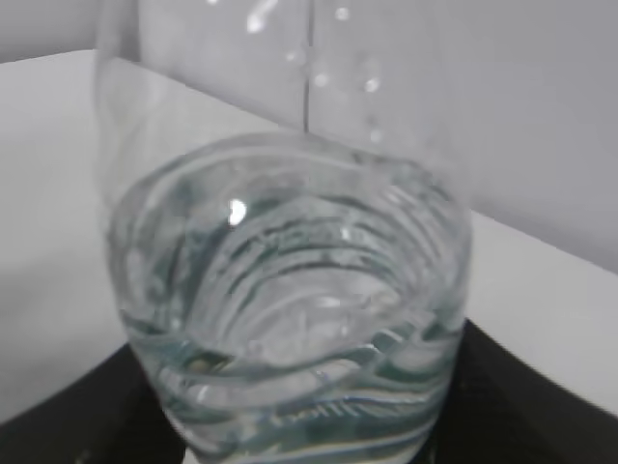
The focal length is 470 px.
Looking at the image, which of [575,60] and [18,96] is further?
[18,96]

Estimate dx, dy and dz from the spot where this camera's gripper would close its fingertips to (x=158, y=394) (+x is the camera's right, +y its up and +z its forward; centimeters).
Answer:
(-2.5, -0.5, -3.9)

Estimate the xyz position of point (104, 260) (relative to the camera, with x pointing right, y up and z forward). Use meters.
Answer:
(-0.137, -0.031, 0.317)

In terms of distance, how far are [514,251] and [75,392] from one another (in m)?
0.335

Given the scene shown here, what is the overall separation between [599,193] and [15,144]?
50.4 centimetres

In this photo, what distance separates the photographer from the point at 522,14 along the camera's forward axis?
0.333 metres

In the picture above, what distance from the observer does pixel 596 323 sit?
0.292 m

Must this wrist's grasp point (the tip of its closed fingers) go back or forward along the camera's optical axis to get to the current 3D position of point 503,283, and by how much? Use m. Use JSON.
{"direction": "forward", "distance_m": 0.199}

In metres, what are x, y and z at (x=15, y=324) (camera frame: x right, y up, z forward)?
(-0.166, -0.062, 0.269)

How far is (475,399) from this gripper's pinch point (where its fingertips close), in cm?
5.2

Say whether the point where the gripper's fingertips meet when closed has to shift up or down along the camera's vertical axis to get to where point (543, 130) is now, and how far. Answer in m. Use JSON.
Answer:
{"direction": "up", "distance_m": 0.087}

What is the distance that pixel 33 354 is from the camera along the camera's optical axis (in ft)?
0.830

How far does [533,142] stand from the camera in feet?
1.186

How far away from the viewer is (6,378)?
9.48 inches

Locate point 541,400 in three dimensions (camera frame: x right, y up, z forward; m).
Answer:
(0.035, -0.028, 0.072)

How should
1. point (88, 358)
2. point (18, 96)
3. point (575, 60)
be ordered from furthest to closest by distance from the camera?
point (18, 96) → point (575, 60) → point (88, 358)

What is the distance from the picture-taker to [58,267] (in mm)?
310

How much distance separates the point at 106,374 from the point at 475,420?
0.200 feet

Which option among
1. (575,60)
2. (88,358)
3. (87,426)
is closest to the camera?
(87,426)

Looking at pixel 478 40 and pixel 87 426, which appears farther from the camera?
pixel 478 40

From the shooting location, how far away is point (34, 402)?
0.753 ft

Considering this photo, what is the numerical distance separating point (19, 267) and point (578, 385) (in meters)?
0.339

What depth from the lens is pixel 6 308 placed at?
27.8cm

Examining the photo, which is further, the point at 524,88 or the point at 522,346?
the point at 524,88

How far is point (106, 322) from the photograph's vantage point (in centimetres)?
27.4

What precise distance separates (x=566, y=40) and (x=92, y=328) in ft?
1.146

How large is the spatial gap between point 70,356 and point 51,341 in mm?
16
